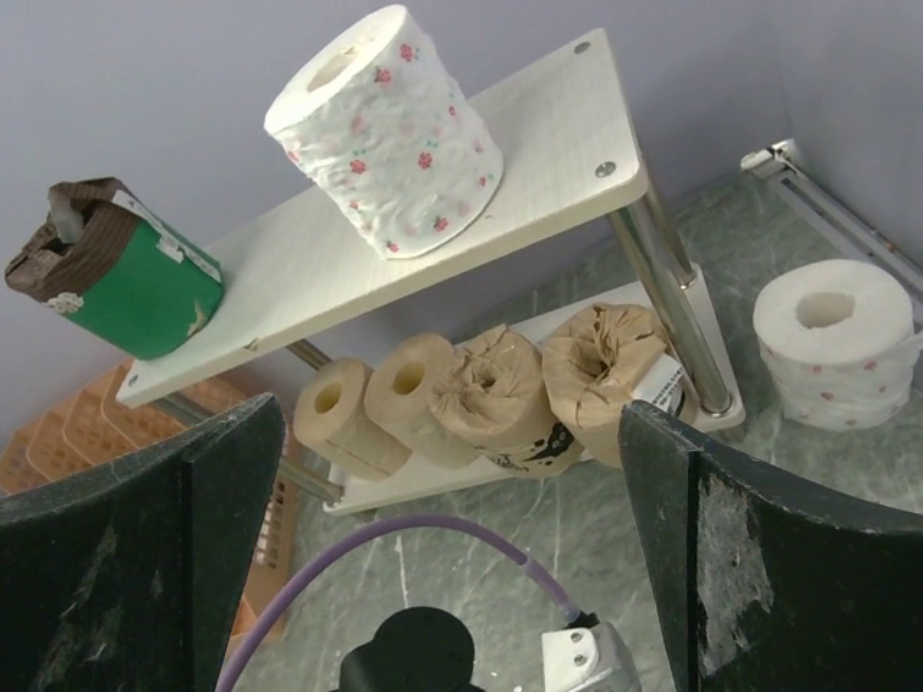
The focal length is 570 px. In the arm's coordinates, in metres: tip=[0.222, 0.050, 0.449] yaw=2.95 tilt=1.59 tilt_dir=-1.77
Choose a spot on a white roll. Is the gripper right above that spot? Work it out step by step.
White roll: at (372, 118)
Spot straight below the gripper: (776, 680)
Error right in the image ≈ -0.062 m
Error up in the image ≈ 0.212 m
Image right, in the arm's axes = (cos(yaw), sin(yaw)) = (cos(2.95), sin(2.95)) = (-0.982, 0.190)
Image up, in the arm's axes = (-sin(yaw), cos(yaw)) = (-0.190, -0.982)
Move = error right × image right + error up × image up = -0.062 × (-0.982, 0.190) + 0.212 × (-0.190, -0.982) = (0.021, -0.220) m
Target = tip + move = (0.222, 0.050) + (0.021, -0.220) = (0.243, -0.170) m
Distance to move = √(0.021² + (-0.220)²) = 0.221 m
Lined up (within 0.02 m)? 0.221 ≥ 0.02, so no
